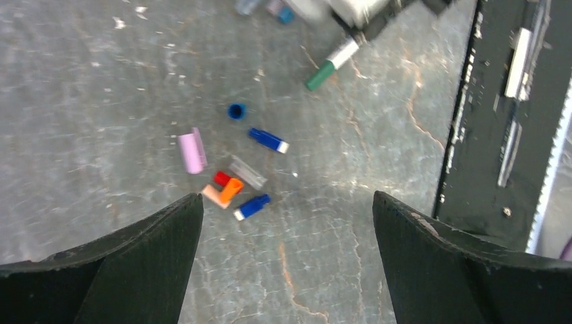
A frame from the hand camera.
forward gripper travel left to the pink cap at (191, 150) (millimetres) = 108
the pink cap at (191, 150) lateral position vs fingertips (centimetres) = left 9.3
